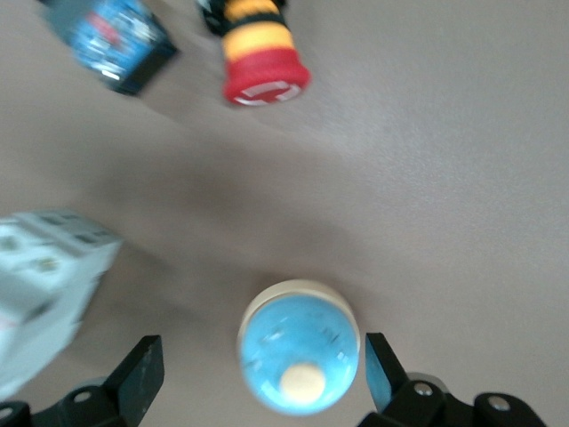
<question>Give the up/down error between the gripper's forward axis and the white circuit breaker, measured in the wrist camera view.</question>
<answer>Go 45 mm up.</answer>
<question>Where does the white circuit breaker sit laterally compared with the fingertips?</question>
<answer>Roughly 86 mm to the left for the white circuit breaker.</answer>
